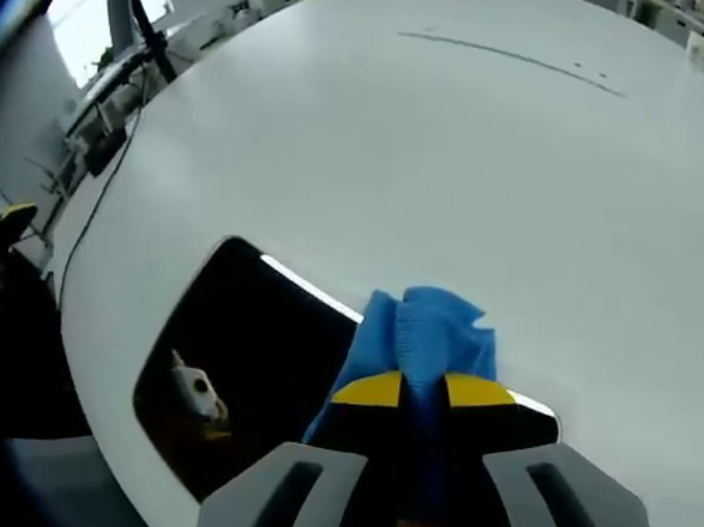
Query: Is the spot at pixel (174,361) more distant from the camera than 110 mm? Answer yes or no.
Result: yes
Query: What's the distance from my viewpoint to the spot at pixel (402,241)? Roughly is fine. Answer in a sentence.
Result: The spot at pixel (402,241) is at a depth of 166 mm.
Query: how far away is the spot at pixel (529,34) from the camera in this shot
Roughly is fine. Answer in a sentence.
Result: Measured from the camera, the spot at pixel (529,34) is 265 mm away.
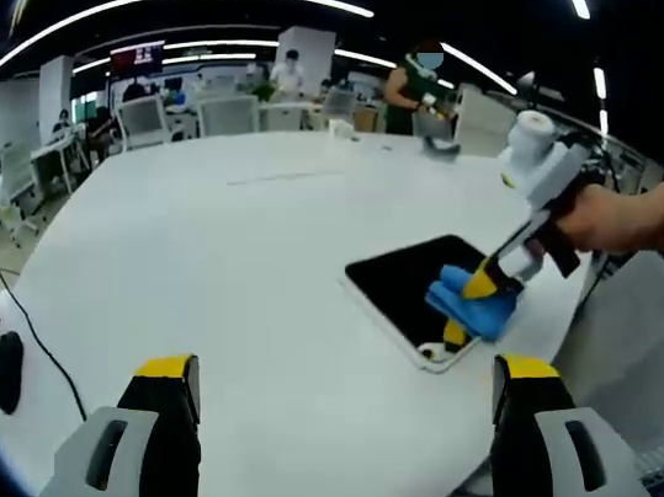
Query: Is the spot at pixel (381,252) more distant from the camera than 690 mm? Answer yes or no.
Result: no
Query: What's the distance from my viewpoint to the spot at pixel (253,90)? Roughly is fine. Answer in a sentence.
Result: The spot at pixel (253,90) is at a depth of 2819 mm.
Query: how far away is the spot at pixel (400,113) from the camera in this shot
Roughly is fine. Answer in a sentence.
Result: Measured from the camera, the spot at pixel (400,113) is 1539 mm away.
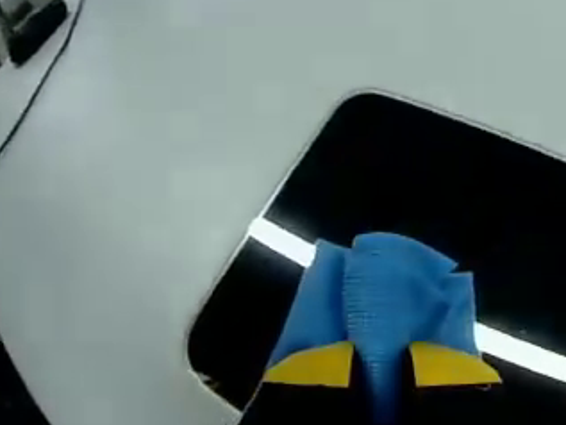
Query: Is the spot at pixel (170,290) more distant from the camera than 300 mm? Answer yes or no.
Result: no
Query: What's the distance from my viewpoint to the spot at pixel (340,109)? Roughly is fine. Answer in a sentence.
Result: The spot at pixel (340,109) is at a depth of 181 mm.
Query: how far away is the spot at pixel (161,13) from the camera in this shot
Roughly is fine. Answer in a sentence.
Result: Measured from the camera, the spot at pixel (161,13) is 296 mm away.
